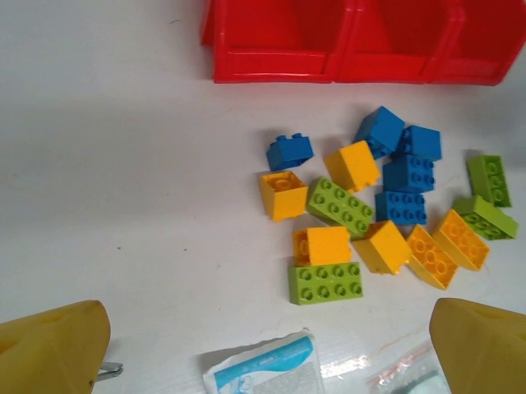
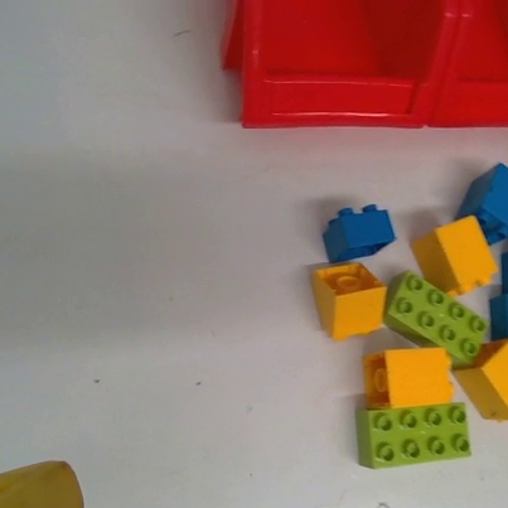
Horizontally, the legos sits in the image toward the right.
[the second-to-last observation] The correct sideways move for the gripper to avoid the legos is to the left.
